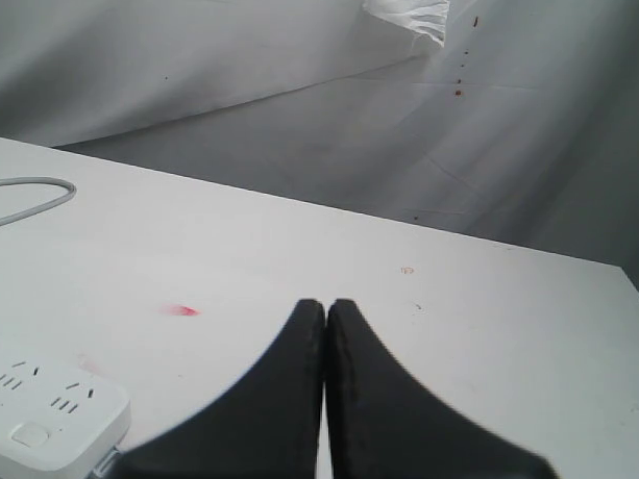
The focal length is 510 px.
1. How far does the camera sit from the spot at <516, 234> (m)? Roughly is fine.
Maybe 1.04 metres.
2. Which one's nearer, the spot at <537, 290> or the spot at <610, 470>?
The spot at <610, 470> is closest.
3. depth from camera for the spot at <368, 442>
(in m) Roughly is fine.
It's roughly 0.06 metres from the lens.
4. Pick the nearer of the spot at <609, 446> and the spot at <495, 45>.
The closer one is the spot at <609, 446>.
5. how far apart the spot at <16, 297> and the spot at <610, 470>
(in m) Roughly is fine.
Roughly 0.49 metres.
